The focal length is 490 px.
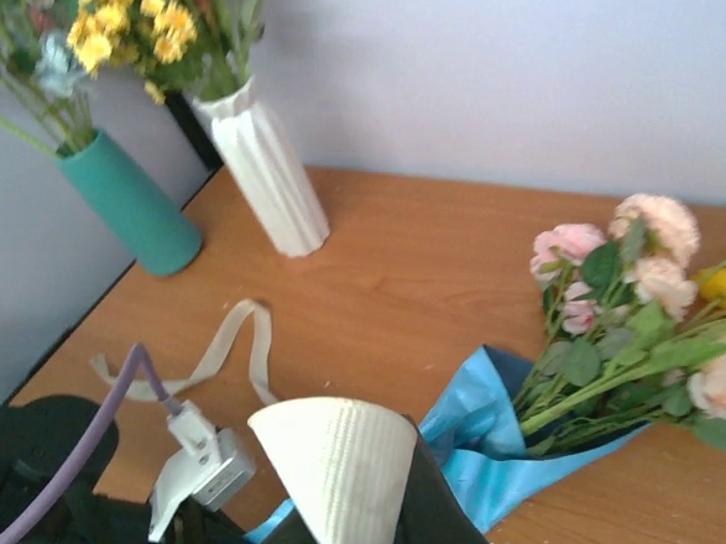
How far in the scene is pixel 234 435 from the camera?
351 millimetres

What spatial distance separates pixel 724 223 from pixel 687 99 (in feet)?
0.484

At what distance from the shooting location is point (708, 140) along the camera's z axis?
0.490 metres

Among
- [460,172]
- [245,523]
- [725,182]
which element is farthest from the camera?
[460,172]

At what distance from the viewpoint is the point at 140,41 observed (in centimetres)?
44.4

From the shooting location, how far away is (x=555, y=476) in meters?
0.354

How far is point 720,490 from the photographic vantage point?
0.366 m

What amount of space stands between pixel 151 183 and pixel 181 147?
24.7 centimetres

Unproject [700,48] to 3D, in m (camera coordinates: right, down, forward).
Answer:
(0.311, -0.206, 0.431)

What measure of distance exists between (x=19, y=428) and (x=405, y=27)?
1.711 feet

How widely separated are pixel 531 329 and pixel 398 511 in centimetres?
46.9

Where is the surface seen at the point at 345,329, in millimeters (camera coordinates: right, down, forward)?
(-20, 68, 572)

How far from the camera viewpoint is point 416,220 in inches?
25.83

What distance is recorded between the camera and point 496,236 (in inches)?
23.53

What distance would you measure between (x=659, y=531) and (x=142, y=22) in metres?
0.602

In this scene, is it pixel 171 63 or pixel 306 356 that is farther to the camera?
pixel 306 356

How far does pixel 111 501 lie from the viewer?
32.7 centimetres

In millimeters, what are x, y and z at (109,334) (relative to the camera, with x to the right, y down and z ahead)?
(-356, 88, 685)

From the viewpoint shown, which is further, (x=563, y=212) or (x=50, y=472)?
(x=563, y=212)

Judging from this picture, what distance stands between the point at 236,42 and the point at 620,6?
1.234 feet

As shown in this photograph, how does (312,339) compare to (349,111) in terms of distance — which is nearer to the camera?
(312,339)

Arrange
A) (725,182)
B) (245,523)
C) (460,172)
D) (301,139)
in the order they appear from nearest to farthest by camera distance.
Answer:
(245,523)
(725,182)
(460,172)
(301,139)

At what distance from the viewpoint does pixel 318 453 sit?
0.068 meters
